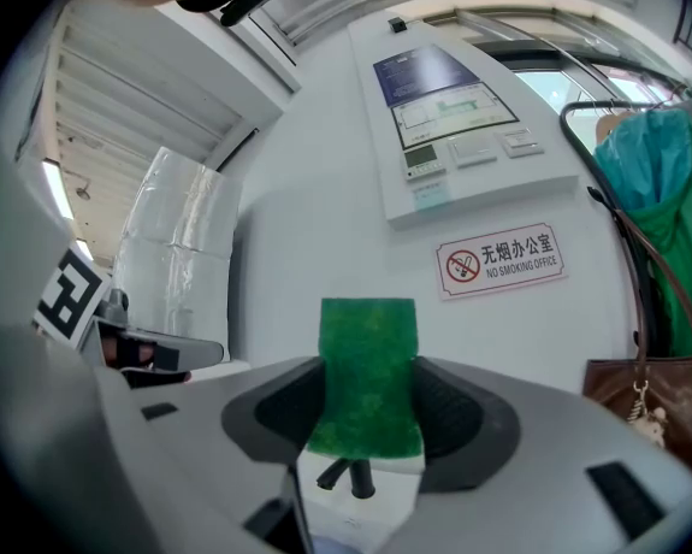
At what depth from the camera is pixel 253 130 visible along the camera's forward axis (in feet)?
3.49

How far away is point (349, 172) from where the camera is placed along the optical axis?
499 millimetres

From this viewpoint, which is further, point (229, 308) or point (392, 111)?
point (229, 308)

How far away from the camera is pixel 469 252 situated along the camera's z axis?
0.998ft

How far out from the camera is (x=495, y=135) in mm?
251

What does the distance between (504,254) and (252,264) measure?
2.523 ft

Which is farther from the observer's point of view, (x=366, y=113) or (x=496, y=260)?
(x=366, y=113)

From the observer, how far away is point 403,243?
0.38 meters

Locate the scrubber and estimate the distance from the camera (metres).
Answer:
(368, 371), 0.099 metres

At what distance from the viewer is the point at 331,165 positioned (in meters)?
0.55

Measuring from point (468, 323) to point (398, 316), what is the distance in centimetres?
27.4

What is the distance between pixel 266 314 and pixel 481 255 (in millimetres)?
605

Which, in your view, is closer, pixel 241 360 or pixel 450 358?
pixel 450 358

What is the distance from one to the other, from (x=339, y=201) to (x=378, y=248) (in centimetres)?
19.7

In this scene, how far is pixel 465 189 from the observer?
0.28 metres

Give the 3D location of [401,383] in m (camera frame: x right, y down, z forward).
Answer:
(0.031, 0.063, 0.096)

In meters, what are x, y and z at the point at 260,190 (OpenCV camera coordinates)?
(-0.405, -0.394, 0.767)

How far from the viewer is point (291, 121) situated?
32.05 inches

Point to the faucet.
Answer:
[362,481]
